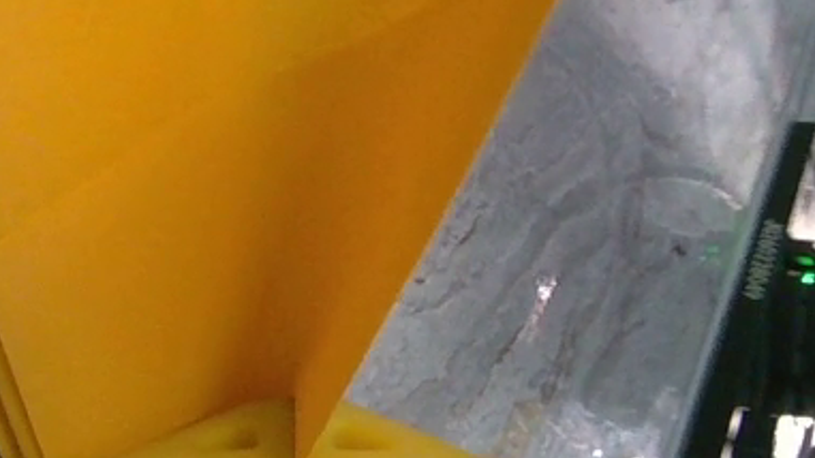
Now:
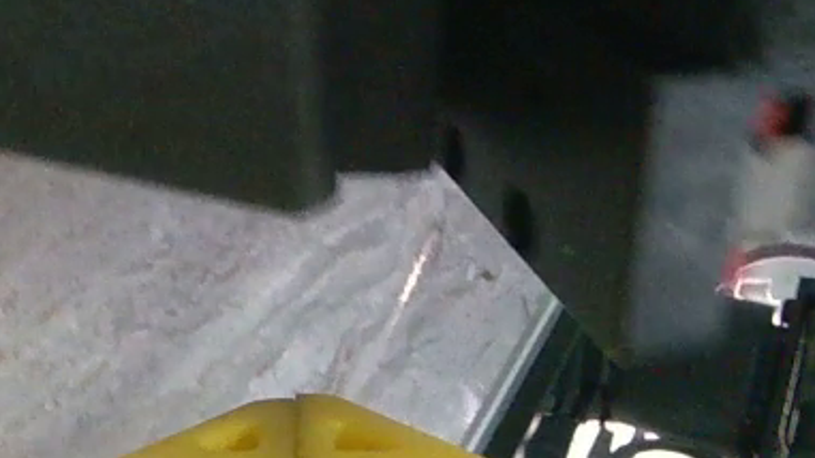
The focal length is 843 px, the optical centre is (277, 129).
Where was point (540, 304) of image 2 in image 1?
[719, 286]
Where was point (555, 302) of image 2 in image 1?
[730, 284]
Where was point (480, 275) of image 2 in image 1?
[673, 248]
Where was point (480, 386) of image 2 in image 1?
[679, 378]
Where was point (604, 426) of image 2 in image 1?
[801, 422]
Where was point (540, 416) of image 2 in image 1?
[740, 411]
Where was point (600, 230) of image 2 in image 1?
moved
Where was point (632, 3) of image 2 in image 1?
moved
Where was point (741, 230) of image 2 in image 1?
moved
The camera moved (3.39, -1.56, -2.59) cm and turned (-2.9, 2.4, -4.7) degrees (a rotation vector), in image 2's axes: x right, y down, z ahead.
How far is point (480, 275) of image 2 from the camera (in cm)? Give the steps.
Match in image 1: (673, 248)
Lens distortion: small
With the camera's turn undone = (673, 248) rotated by (2.9, -2.4, 4.7) degrees = (619, 233)
Parallax in x = 619 - 480 = 139 px
Pixels from centre = 619 - 277 = 342 px
Depth = (focal length * move right - pixels from centre * move ahead) / parallax = (843 * 3.39 - 342 * (-2.59)) / 139 = (2857.77 - (-885.78)) / 139 = 3743.55 / 139 = 26.9 cm
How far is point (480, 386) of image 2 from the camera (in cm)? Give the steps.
Match in image 1: (679, 378)
Lens distortion: small
With the camera's turn undone = (679, 378) rotated by (2.9, -2.4, 4.7) degrees = (612, 358)
Parallax in x = 612 - 480 = 132 px
Pixels from centre = 612 - 277 = 335 px
Depth = (focal length * move right - pixels from centre * move ahead) / parallax = (843 * 3.39 - 335 * (-2.59)) / 132 = (2857.77 - (-867.65)) / 132 = 3725.42 / 132 = 28.2 cm
